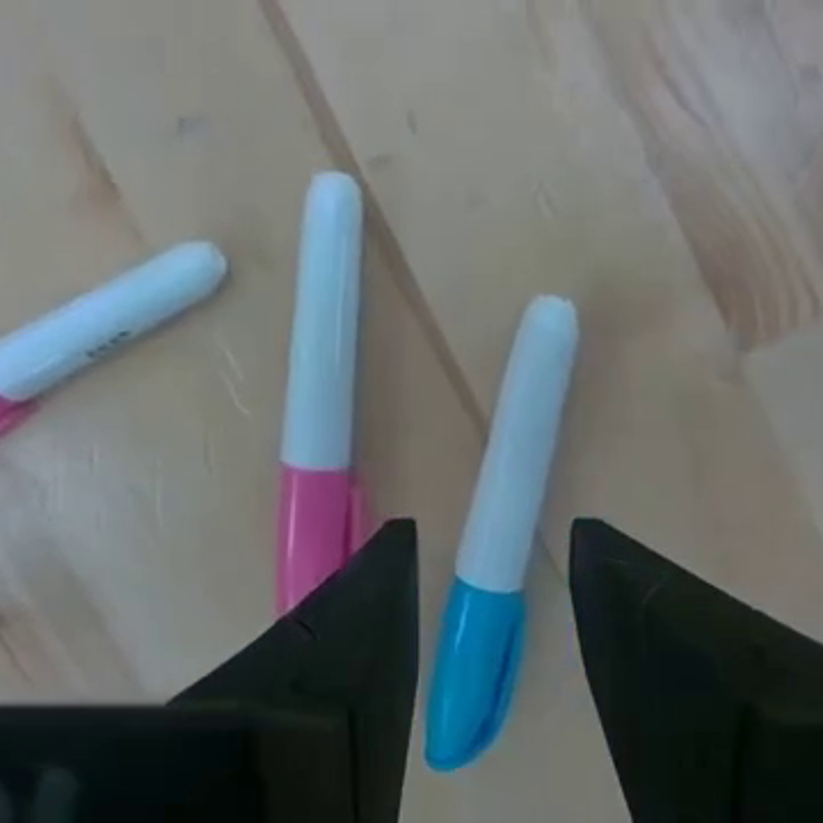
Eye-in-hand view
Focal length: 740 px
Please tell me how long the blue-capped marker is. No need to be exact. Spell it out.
three inches
